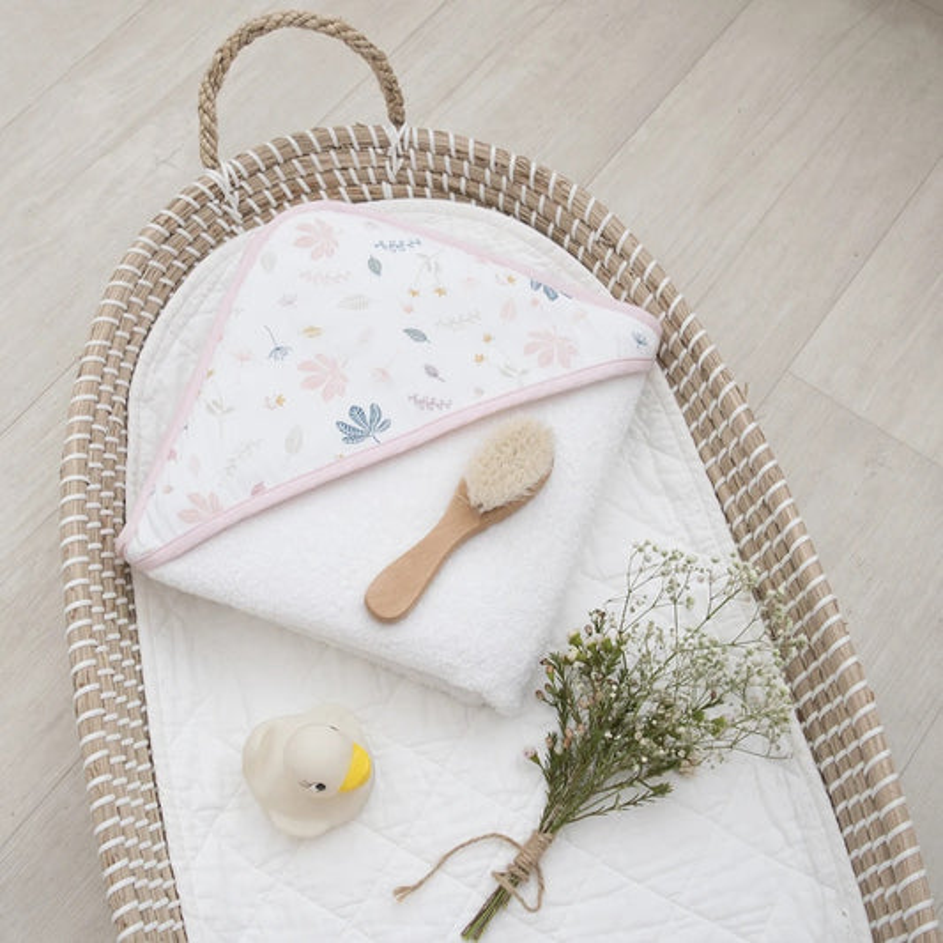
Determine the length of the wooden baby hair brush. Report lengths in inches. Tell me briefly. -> About 6.5 inches.
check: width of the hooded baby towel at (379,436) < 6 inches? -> no
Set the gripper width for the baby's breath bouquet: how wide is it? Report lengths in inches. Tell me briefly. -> Maybe 5.9 inches.
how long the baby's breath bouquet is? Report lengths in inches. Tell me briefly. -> Around 11.8 inches, longest side.
